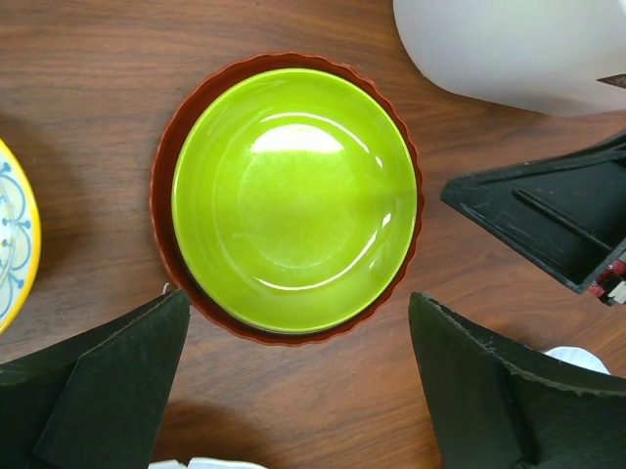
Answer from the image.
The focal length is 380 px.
- Is the patterned bowl near (x=21, y=227) on the gripper's right or left side? Tell me briefly.
- Left, no doubt.
- Is the plate near (x=294, y=194) less than 5 cm from the gripper's fingertips? (yes/no)
- no
